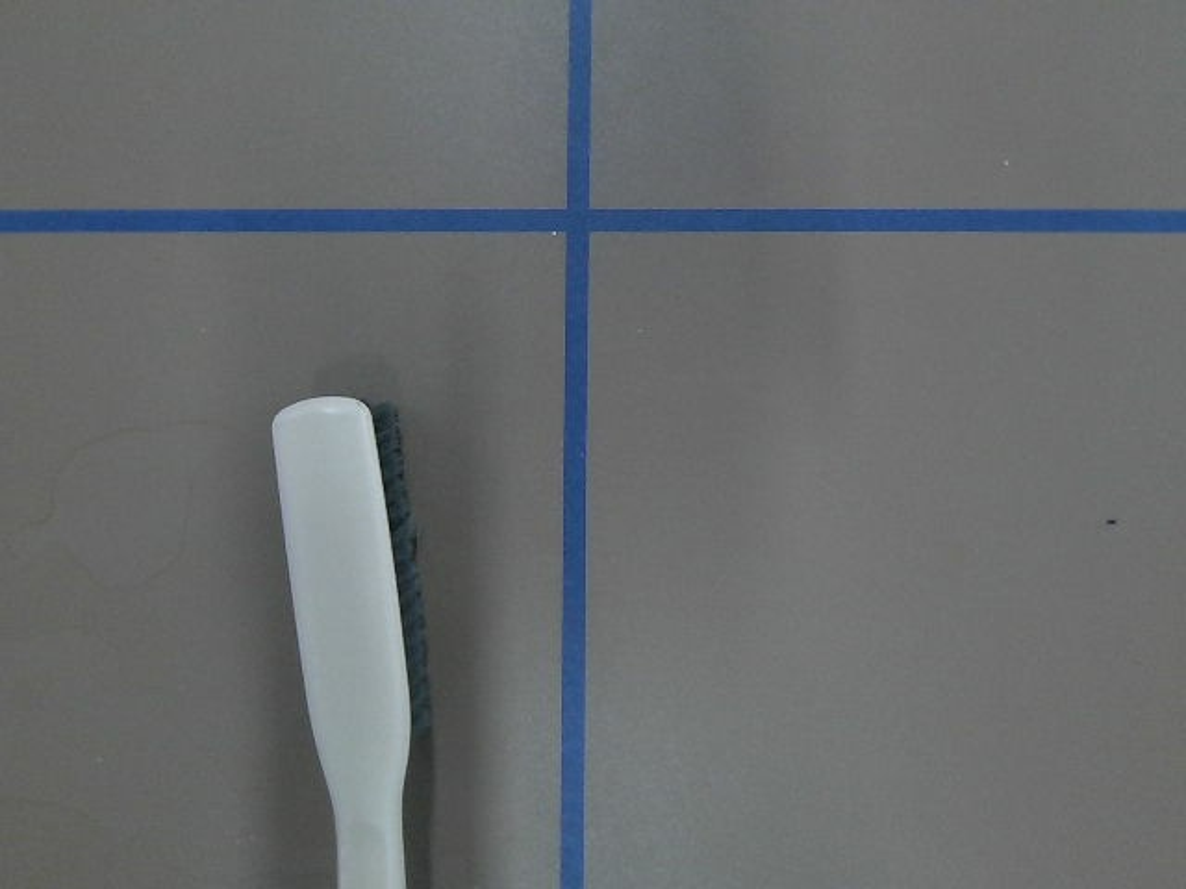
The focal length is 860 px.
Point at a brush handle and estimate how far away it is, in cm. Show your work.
Pixel: (323, 436)
Endpoints: (301, 651), (400, 637)
Size in the image = sqrt((400 - 301)^2 + (651 - 637)^2) = 100 px
Real size: about 3.7 cm
Depth = focal length * real size / size in the image = 860 * 3.7 / 100 = 31.8 cm
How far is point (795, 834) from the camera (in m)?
0.364
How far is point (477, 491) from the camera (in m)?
0.372
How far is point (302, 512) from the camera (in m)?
0.322
